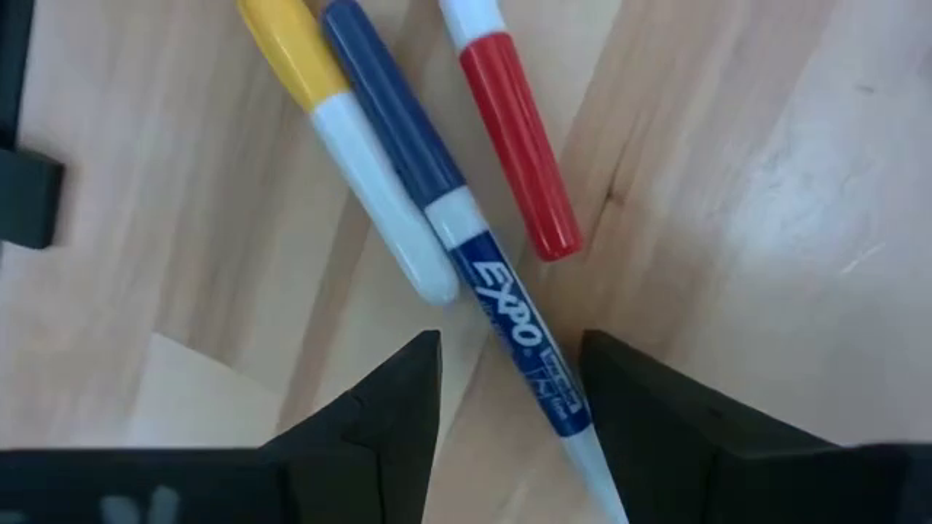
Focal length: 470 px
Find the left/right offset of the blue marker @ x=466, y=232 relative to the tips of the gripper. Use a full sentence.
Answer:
Lining my fingers up with the blue marker @ x=466, y=232 takes a sideways move of 0.011 meters to the left.
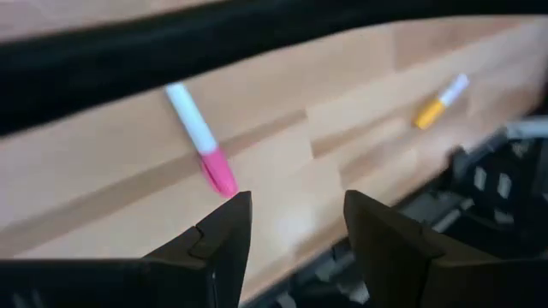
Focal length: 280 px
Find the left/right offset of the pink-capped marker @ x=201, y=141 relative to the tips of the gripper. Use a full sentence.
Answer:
Lining my fingers up with the pink-capped marker @ x=201, y=141 takes a sideways move of 0.054 meters to the left.
